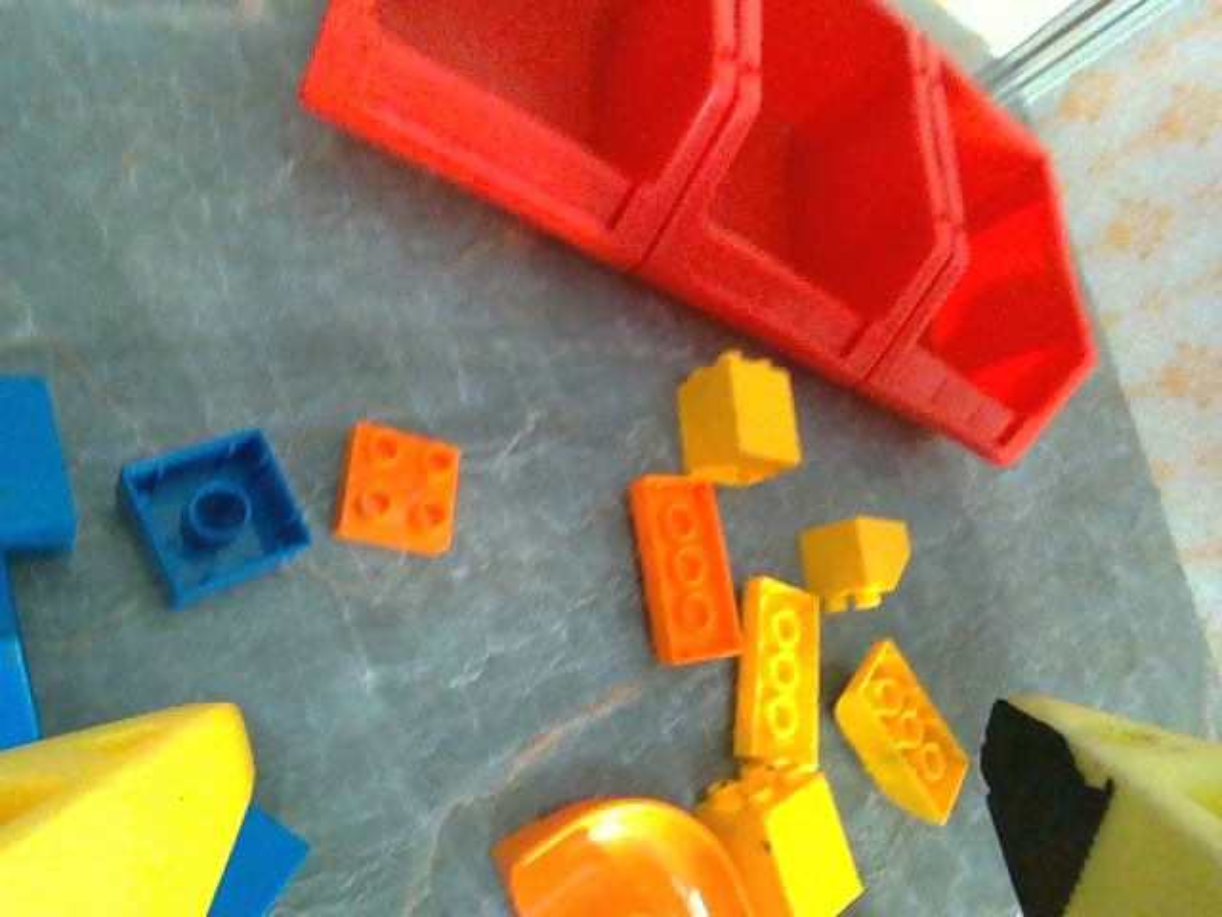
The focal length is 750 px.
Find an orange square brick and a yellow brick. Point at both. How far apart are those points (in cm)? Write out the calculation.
Orange square brick: at (401, 476), depth ≈ 21.3 cm
Yellow brick: at (736, 402), depth ≈ 27.5 cm
Difference across the image ≈ 10.9 cm
Depth difference = 27.5 - 21.3 = 6.2 cm
Distance = √(difference across the image² + depth difference²) = √(10.9² + 6.2²) = 12.5 cm
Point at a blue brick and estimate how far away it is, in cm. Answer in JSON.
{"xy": [210, 507], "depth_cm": 17.8}
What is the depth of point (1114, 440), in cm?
55.9
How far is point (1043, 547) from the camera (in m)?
0.443
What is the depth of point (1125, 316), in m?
0.652
